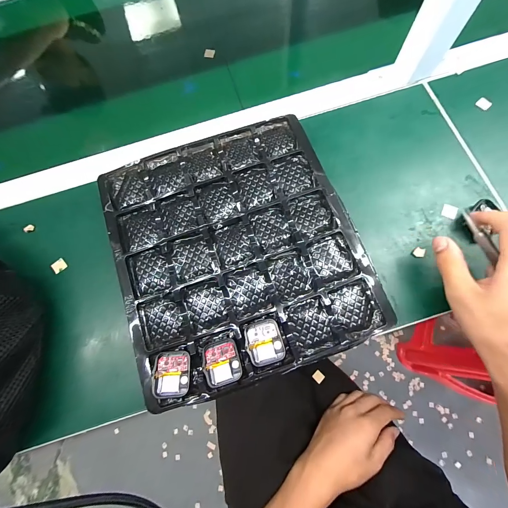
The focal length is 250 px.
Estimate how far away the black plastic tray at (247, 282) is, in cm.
29.2
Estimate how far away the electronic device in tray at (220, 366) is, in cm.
26.1
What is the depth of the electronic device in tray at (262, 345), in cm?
26.1
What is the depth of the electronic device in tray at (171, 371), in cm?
25.8
